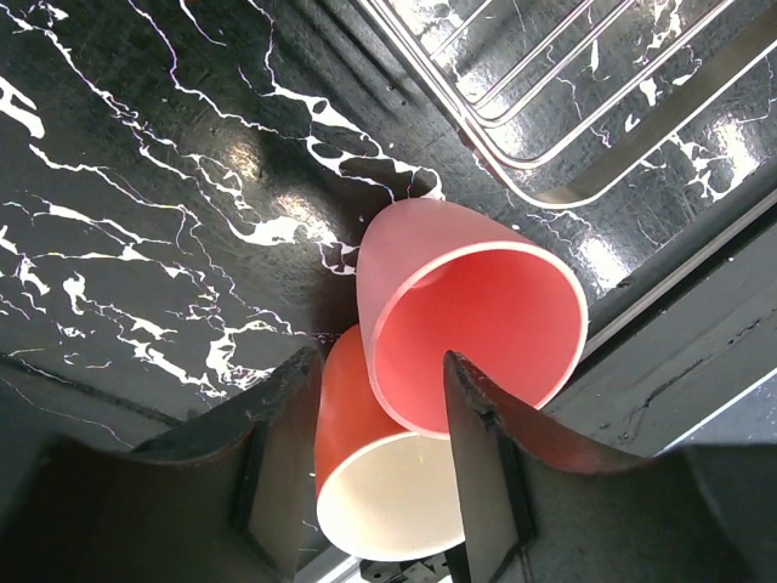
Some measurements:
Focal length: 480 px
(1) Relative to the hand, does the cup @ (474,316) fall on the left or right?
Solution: Right
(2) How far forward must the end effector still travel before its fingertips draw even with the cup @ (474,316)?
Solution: Approximately 5.7 centimetres
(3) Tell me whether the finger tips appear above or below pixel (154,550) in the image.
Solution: Above
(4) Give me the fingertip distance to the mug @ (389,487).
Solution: Approximately 11.5 centimetres
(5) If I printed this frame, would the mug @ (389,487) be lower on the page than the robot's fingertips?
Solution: Yes
